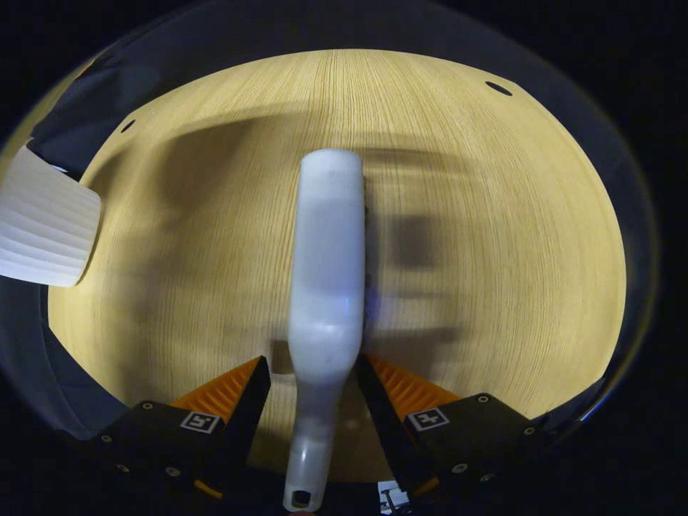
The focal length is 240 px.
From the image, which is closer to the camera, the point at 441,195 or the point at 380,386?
the point at 380,386

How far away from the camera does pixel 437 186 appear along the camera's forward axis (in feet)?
0.53

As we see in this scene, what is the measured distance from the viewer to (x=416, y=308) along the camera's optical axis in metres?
0.14

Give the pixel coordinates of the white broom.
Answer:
(326, 265)

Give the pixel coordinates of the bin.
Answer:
(39, 229)

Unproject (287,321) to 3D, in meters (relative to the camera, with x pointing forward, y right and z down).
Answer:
(0.141, -0.035, 0.045)

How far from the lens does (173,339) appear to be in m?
0.14

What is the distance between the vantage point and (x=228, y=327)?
140 mm

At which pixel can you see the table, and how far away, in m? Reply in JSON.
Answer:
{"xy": [494, 213], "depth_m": 0.154}

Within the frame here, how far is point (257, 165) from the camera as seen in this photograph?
174mm

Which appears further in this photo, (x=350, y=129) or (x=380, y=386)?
(x=350, y=129)

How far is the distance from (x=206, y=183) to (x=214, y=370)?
177 mm

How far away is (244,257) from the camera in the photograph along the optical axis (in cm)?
15.3

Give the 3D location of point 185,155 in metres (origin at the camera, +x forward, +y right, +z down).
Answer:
(0.187, -0.158, -0.131)

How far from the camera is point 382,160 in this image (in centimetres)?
16.9

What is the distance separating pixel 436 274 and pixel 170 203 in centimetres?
22.9

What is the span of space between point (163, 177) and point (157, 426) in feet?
0.83

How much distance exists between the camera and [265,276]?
149mm

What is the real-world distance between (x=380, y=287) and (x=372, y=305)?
0.01 metres
